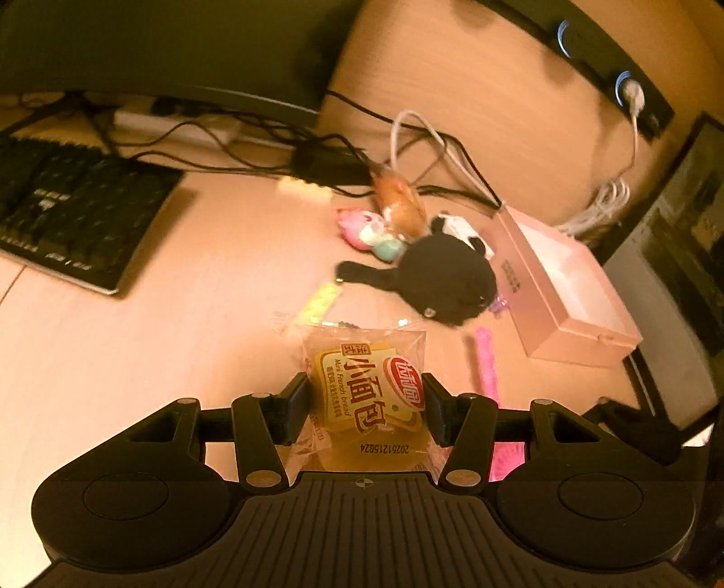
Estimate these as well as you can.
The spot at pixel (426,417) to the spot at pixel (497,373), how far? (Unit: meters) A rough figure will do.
~0.21 meters
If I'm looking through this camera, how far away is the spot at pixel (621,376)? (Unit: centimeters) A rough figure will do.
~38 centimeters
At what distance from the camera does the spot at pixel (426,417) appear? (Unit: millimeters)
~121 millimeters
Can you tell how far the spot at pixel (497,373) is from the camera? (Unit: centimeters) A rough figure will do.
~30 centimeters
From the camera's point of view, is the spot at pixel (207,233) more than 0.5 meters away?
No
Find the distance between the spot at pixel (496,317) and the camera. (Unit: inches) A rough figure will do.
~14 inches
